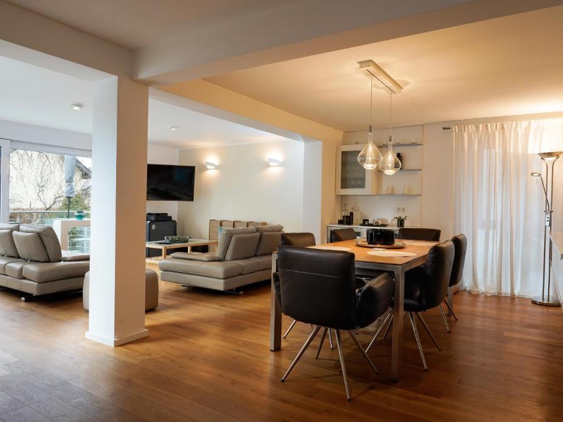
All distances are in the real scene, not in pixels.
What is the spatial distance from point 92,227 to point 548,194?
5.34 m

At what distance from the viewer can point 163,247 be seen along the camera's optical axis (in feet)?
24.1

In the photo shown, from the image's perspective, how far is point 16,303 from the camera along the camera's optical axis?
4.73 m

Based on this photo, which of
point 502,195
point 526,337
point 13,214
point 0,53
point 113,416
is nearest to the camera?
point 113,416

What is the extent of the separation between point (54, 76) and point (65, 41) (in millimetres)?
1559

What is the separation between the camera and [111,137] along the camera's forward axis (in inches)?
132

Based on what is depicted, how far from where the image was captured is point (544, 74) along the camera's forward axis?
377 centimetres

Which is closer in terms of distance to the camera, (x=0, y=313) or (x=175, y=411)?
(x=175, y=411)

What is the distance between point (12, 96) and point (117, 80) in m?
2.82

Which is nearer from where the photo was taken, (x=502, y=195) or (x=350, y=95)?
(x=350, y=95)

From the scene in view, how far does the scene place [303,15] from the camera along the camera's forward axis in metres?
2.54

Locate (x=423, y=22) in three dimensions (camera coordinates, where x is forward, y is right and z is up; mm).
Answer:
(2246, 786, 1047)

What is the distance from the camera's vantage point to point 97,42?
318cm

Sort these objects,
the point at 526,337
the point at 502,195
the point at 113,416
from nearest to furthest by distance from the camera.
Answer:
the point at 113,416 → the point at 526,337 → the point at 502,195

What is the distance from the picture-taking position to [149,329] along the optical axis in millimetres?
3827

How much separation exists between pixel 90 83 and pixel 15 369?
2.94 m

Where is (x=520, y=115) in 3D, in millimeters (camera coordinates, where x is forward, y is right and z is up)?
(5436, 3226, 1287)

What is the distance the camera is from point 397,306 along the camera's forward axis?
9.15 ft

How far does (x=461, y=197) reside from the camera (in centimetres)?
583

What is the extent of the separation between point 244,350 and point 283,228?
4940 mm

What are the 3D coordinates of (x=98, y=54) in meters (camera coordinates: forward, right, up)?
(3.19, -1.41, 1.21)

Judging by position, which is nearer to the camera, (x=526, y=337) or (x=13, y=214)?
(x=526, y=337)

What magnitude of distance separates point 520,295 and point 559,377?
2.82 metres
